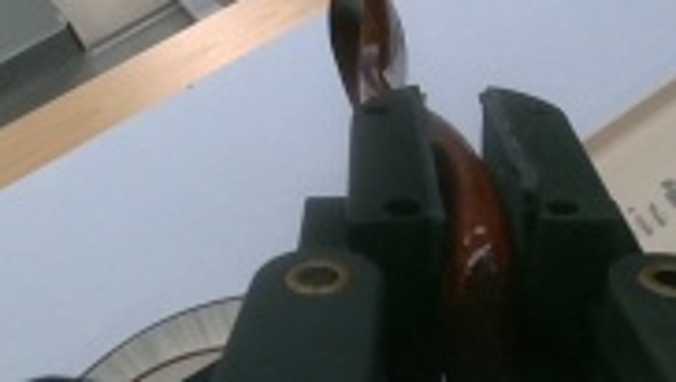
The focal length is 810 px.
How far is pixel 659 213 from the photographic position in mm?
350

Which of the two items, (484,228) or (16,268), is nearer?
(484,228)

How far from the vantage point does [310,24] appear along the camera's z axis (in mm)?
532

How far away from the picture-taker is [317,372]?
0.066 m

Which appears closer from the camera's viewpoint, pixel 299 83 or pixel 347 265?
pixel 347 265

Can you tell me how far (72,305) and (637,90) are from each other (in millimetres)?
308

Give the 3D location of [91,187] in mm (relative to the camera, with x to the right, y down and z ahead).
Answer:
(-140, -2, 473)

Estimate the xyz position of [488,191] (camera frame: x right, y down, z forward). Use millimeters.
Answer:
(19, 0, 100)

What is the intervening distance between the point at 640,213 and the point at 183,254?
0.224 metres

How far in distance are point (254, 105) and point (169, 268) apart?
12.2 centimetres

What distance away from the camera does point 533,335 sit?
0.292 ft

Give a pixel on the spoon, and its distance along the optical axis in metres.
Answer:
[481, 257], 0.092 metres

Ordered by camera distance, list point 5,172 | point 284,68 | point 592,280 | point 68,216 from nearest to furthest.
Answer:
1. point 592,280
2. point 68,216
3. point 284,68
4. point 5,172

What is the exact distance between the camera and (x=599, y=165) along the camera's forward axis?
37.8cm

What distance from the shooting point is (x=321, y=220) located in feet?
0.312

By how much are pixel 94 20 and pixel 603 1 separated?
1.733 metres

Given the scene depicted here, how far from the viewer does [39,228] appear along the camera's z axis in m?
0.462

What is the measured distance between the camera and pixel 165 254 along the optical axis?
42.1 cm
